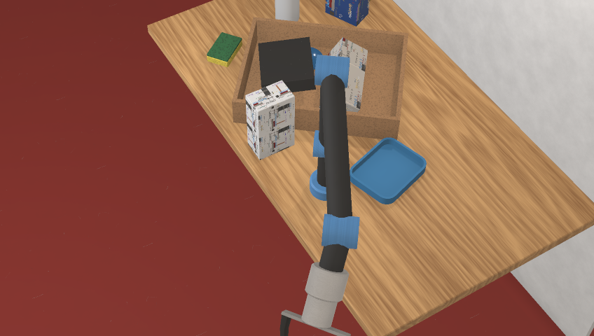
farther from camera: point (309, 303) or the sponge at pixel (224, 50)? the sponge at pixel (224, 50)
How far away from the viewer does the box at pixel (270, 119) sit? about 2.06 m
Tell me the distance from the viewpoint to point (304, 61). about 2.24 m
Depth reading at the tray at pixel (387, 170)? about 2.13 m
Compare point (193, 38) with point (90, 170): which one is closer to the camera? point (193, 38)
